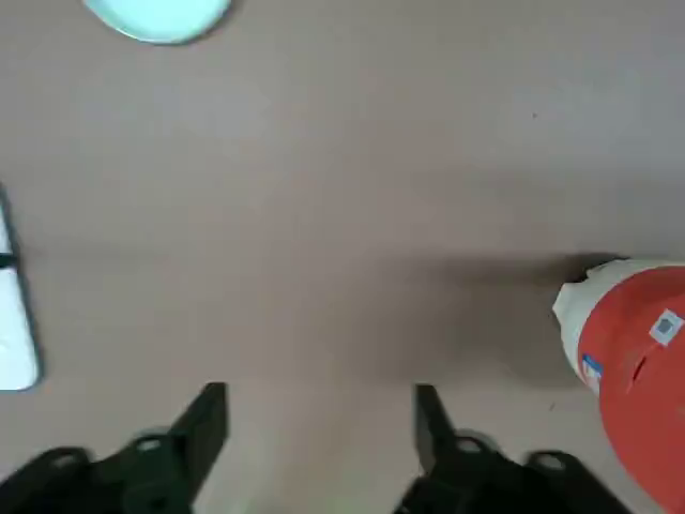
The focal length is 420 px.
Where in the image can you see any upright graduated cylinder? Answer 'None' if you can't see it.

None

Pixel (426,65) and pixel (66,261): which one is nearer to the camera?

Pixel (426,65)

